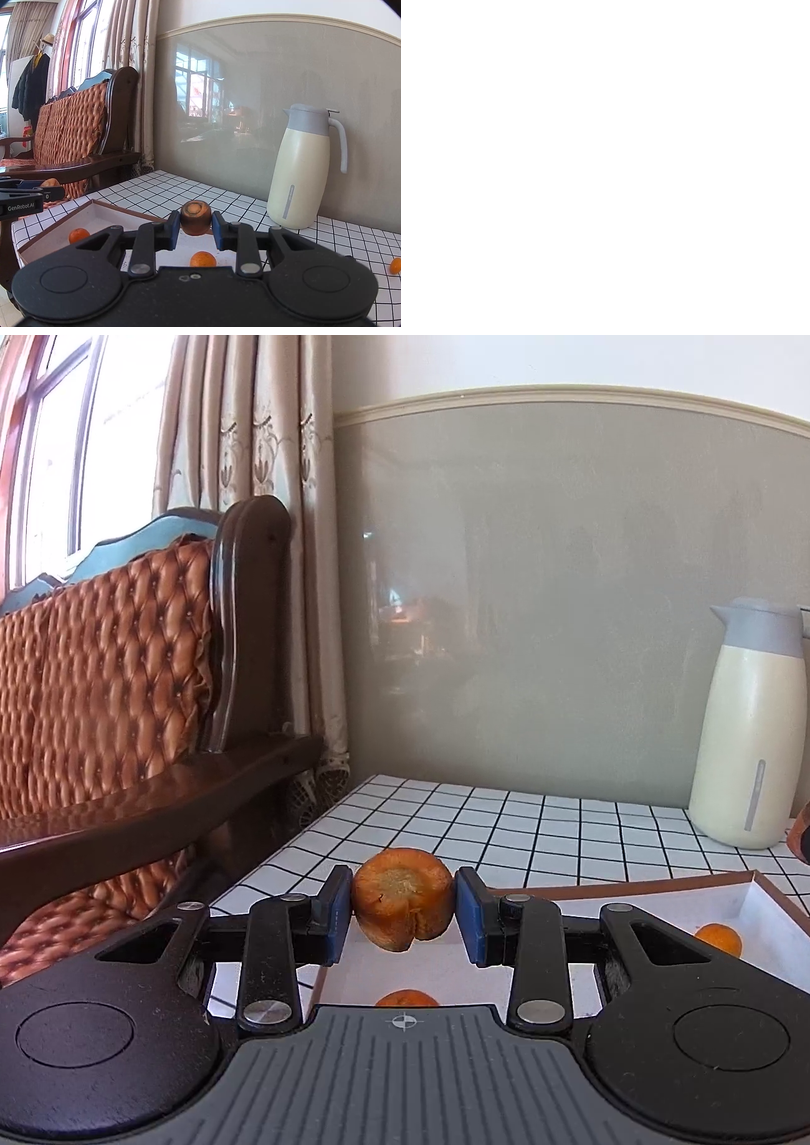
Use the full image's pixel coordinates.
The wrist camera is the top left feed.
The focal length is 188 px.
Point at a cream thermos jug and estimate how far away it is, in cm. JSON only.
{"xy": [301, 173], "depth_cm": 33.8}
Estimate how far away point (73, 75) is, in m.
1.465
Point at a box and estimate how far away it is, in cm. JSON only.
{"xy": [102, 217], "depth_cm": 35.5}
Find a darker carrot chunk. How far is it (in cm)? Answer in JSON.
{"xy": [196, 220], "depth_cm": 13.0}
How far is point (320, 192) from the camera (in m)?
0.343
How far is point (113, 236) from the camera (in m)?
0.078
